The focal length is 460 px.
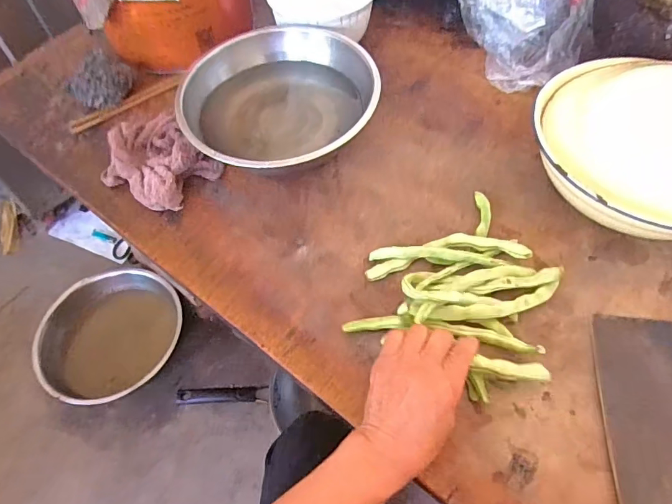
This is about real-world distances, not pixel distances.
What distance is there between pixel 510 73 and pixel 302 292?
0.429 m

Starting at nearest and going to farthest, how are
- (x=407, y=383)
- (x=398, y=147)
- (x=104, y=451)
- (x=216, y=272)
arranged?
1. (x=407, y=383)
2. (x=216, y=272)
3. (x=398, y=147)
4. (x=104, y=451)

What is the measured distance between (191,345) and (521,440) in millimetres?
803

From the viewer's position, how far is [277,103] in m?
0.612

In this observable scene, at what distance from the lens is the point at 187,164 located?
1.816ft

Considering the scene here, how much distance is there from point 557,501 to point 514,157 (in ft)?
1.208

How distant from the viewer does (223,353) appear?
1.052m

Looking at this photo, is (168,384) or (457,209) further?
(168,384)

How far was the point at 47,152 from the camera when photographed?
24.04 inches

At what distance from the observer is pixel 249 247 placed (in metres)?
0.522

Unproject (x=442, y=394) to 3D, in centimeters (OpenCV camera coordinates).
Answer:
(8.3, 11.1, 35.8)

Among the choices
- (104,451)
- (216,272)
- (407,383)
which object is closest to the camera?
(407,383)

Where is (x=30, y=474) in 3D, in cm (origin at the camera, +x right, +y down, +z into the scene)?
(-63.2, 46.0, 95.1)

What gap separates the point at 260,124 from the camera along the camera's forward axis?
0.592m

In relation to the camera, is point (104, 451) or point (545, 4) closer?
point (545, 4)

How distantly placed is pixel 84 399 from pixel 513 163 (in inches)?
37.09

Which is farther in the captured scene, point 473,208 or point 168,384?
point 168,384

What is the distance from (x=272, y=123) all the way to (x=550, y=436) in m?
0.464

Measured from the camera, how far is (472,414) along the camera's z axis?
41.4 cm

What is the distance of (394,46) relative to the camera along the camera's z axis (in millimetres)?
700

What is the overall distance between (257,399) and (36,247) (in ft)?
2.389

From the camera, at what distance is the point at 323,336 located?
0.464 m

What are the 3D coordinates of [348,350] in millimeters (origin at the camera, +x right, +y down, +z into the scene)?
(13, 97, 454)
